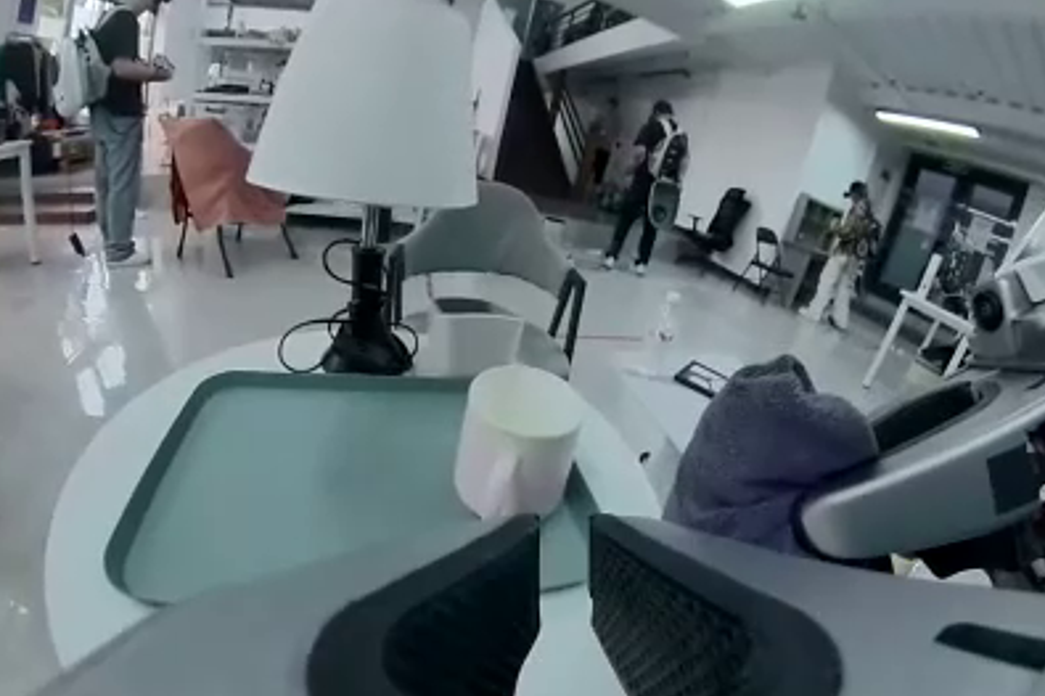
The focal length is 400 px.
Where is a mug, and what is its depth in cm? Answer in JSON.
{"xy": [522, 422], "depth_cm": 24.5}
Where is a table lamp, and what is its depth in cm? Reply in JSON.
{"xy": [369, 115], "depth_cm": 25.7}
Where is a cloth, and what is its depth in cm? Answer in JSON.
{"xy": [773, 440], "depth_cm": 11.2}
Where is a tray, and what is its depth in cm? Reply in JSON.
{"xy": [276, 475], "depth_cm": 25.3}
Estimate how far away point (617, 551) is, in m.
0.096
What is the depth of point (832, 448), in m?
0.105
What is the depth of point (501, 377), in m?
0.286
